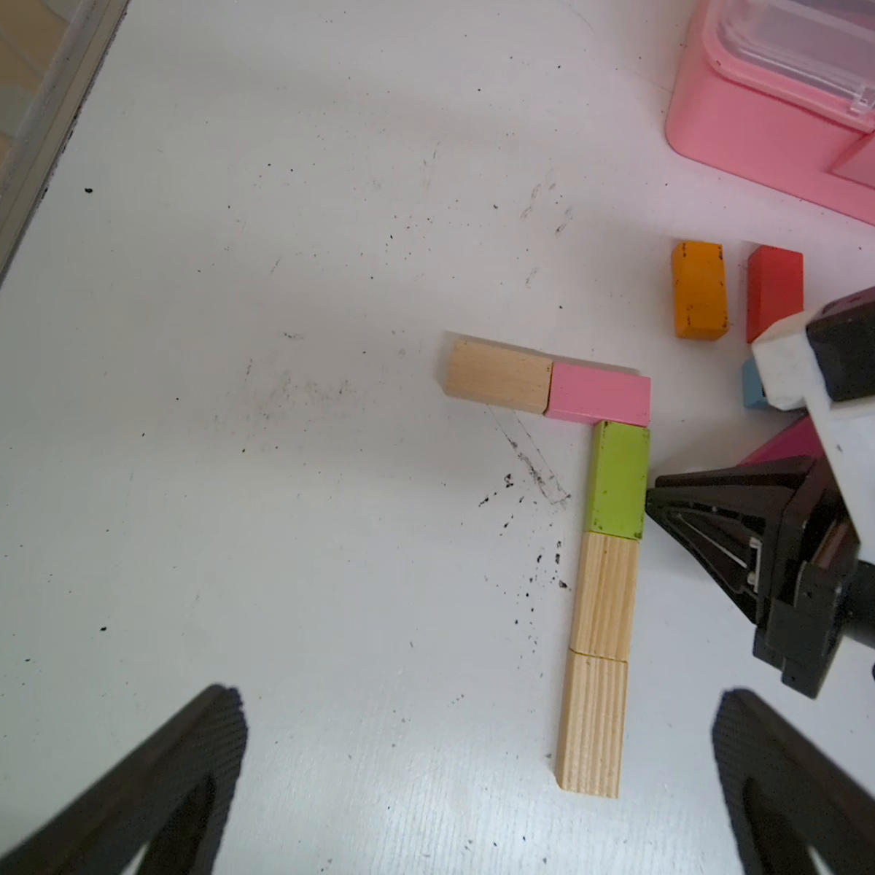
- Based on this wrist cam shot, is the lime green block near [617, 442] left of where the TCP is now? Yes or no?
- no
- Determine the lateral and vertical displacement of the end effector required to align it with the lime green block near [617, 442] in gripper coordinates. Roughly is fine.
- right 8 cm, down 4 cm
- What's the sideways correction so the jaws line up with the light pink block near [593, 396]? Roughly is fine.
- right 6 cm
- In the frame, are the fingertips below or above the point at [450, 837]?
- above
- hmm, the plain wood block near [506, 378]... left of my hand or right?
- right
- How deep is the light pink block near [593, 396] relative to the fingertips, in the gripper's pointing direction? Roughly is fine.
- about 20 cm
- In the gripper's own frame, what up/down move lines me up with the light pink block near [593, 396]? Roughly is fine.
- down 2 cm
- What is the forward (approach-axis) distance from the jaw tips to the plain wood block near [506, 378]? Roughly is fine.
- about 20 cm
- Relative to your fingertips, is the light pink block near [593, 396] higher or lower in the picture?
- higher
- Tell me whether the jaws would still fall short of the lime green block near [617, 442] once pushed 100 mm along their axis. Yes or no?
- yes
